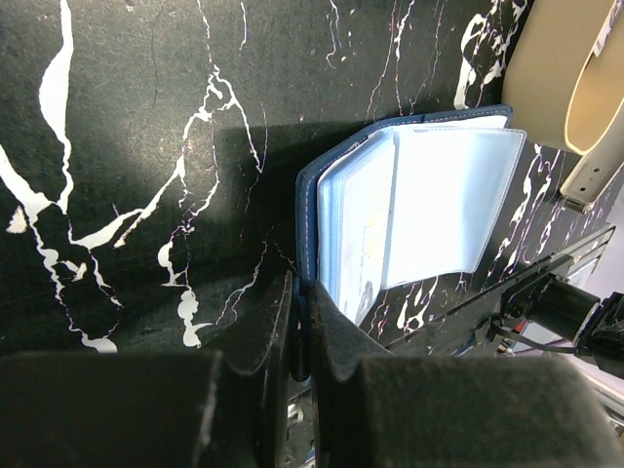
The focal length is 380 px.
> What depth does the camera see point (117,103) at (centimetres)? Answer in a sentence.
From where the picture was taken, point (117,103) is about 10.8 cm away.
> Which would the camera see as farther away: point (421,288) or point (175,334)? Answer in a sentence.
As for point (421,288) and point (175,334), the farther away is point (421,288).
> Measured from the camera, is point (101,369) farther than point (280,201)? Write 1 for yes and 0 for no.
0
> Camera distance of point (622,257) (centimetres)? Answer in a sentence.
Point (622,257) sits 64.7 cm from the camera.
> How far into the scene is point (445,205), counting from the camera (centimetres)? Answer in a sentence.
The depth of point (445,205) is 19.5 cm.
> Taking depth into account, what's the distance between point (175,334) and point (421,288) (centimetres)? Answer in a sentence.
The straight-line distance between point (175,334) and point (421,288) is 18.6 cm.
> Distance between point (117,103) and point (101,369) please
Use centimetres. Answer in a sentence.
From point (117,103) to point (101,369) it is 9.6 cm.
